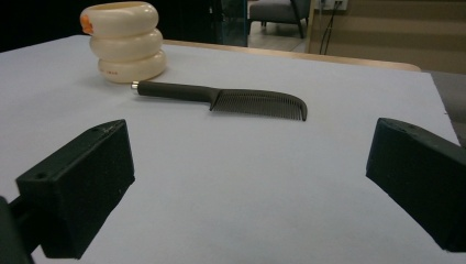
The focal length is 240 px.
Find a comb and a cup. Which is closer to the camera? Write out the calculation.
Comb: at (256, 101), depth: about 27.4 cm
Cup: at (120, 23), depth: about 30.3 cm
Comparison: 27.4 < 30.3
Closer: comb
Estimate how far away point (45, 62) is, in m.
0.46
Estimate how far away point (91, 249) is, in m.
0.14
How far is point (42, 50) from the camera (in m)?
0.54
